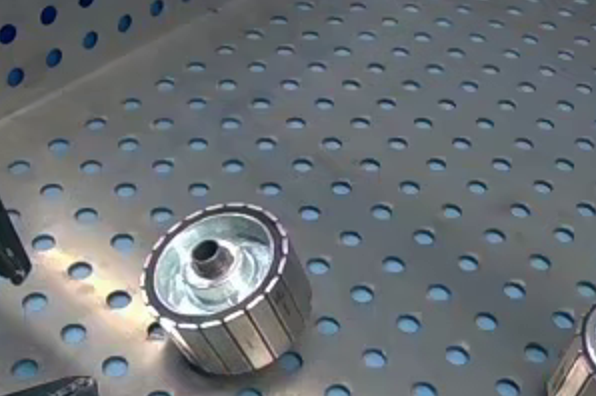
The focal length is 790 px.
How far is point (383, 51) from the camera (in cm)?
32.3
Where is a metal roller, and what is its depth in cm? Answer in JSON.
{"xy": [227, 281], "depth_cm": 19.4}
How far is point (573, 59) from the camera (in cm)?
33.7
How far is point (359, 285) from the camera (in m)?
0.238
